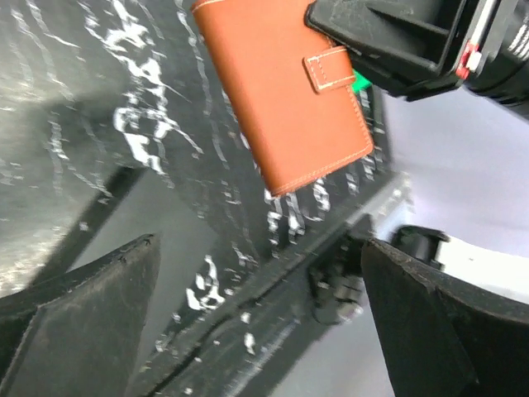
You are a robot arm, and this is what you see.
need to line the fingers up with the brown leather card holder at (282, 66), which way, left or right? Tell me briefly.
From what I can see, right.
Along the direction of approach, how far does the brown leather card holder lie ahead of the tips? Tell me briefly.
9.0 centimeters or so.
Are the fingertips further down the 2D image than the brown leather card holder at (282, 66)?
Yes.
